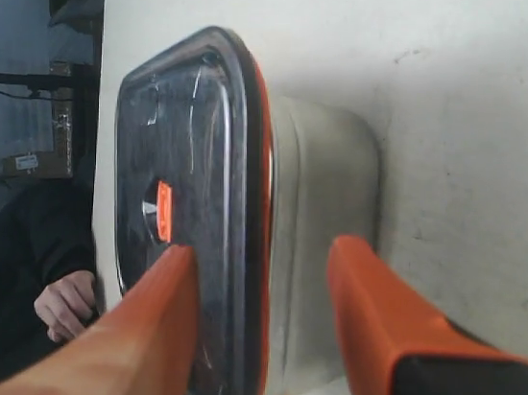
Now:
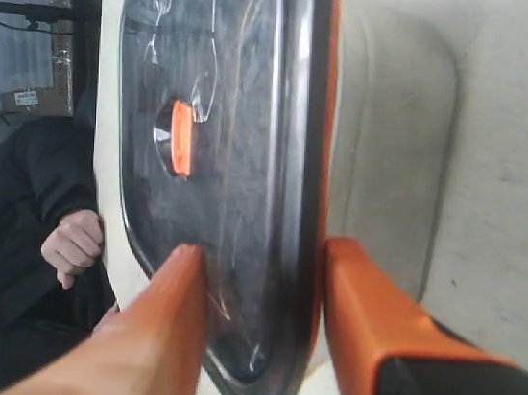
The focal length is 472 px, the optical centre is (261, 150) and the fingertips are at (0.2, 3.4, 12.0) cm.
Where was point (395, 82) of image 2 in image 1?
[324, 163]
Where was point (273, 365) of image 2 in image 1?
out of view
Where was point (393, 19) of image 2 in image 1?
[321, 112]
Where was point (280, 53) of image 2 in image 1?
[229, 153]
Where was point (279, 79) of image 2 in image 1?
[228, 173]
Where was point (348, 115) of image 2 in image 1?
[285, 195]
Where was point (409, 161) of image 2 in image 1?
[344, 226]
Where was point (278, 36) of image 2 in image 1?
[227, 141]
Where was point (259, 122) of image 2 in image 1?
[216, 204]
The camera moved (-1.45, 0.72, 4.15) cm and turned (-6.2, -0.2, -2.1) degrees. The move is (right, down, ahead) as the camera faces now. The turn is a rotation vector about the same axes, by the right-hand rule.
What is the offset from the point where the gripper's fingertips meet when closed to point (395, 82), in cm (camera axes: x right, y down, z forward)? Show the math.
Same point in image 1: (324, 163)
Lens distortion: small
Without the rotation = (324, 163) rotated by (6.2, 0.2, 2.1) degrees = (326, 114)
Shift in x = 326 − 395 = -69 px
Pixels from centre = 326 − 261 = 65 px
Depth = (focal length × move right − pixels from centre × move ahead) / shift = (472 × (-1.45) − 65 × 4.15) / (-69) = (-684.4 − 269.75) / (-69) = -954.15 / (-69) = 13.8 cm
Right of the camera = (x − centre x) × depth / focal length = (395 − 261) × 13.8 / 472 = 3.9 cm
Down from the camera = (y − centre y) × depth / focal length = (82 − 150) × 13.8 / 472 = -2.0 cm
Offset = (right, down, depth) − fingertips = (3.9, -2.0, 13.8) − (0.2, 3.4, 12.0) = (3.7, -5.4, 1.8) cm
Between the fingers? no
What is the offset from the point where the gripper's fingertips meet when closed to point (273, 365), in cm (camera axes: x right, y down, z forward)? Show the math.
Same point in image 1: out of view, so can't triangulate
Depth by eye ≈ 11.4 cm
Right of the camera = (x − centre x) × depth / focal length = (273 − 261) × 11.4 / 472 = 0.3 cm
Down from the camera = (y − centre y) × depth / focal length = (365 − 150) × 11.4 / 472 = 5.2 cm
Offset = (right, down, depth) − fingertips = (0.3, 5.2, 11.4) − (0.2, 3.4, 12.0) = (0.1, 1.8, -0.6) cm
Between the fingers? maybe
